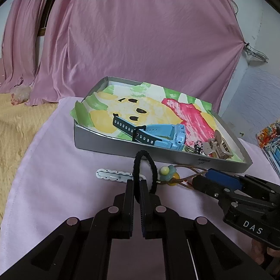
Camera distance of the white snap clip at (112,175)? Reply in plain English. Answer: 5.7 inches or so.
Need depth of the grey tray at (116,146) from the camera. Reply in plain English. Answer: Approximately 6.2 inches.
Which one is deeper in the image, the surface at (145,220) or the surface at (125,117)? Reply in plain English. Answer: Probably the surface at (125,117).
What distance is the surface at (27,179) from the camera at? Reply in plain English. Answer: 4.0 inches, roughly.
The surface at (188,192): more than 3 inches from the lens or not? True or false? Answer: True
Quick one: the surface at (100,112) nearer the lens than the surface at (75,167)? True or false? Answer: False
Depth of the surface at (120,128) from the viewer? Reply in plain English. Answer: The camera is 8.1 inches from the surface at (120,128).
how far between the grey tray at (116,146) and the surface at (125,117)
Reply in plain English. Answer: It comes to 4.0 inches.
